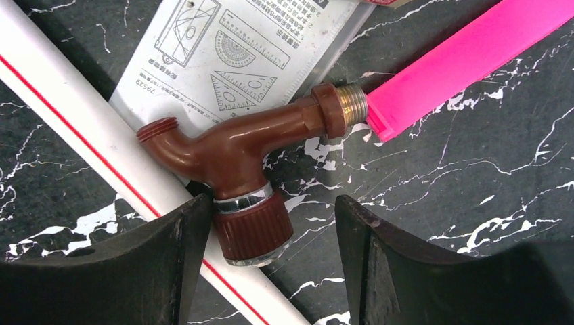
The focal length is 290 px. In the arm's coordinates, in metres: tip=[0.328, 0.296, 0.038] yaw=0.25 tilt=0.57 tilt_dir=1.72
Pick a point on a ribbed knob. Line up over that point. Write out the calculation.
Ribbed knob: pixel (254, 229)
Where the gripper would land: (272, 200)
Error right in the image ≈ -0.009 m
Error up in the image ≈ -0.006 m
Image right, in the arm's axes = (cos(yaw), sin(yaw)) = (cos(0.25), sin(0.25)) = (0.969, 0.247)
Image up, in the arm's axes = (-sin(yaw), cos(yaw)) = (-0.247, 0.969)
Move = error right × image right + error up × image up = -0.009 × (0.969, 0.247) + (-0.006) × (-0.247, 0.969) = (-0.007, -0.008) m
Target = tip + move = (0.328, 0.296) + (-0.007, -0.008) = (0.321, 0.288) m
Distance to move = √((-0.007)² + (-0.008)²) = 0.011 m
Already lined up (within 0.02 m)? 0.011 < 0.02, so yes
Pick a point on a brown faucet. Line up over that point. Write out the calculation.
Brown faucet: pixel (218, 158)
Where the gripper would land: (272, 200)
Error right in the image ≈ -0.025 m
Error up in the image ≈ 0.025 m
Image right, in the arm's axes = (cos(yaw), sin(yaw)) = (cos(0.25), sin(0.25)) = (0.969, 0.247)
Image up, in the arm's axes = (-sin(yaw), cos(yaw)) = (-0.247, 0.969)
Move = error right × image right + error up × image up = -0.025 × (0.969, 0.247) + 0.025 × (-0.247, 0.969) = (-0.030, 0.018) m
Target = tip + move = (0.328, 0.296) + (-0.030, 0.018) = (0.298, 0.314) m
Distance to move = √((-0.030)² + 0.018²) = 0.035 m
Already lined up (within 0.02 m)? 0.035 ≥ 0.02, so no
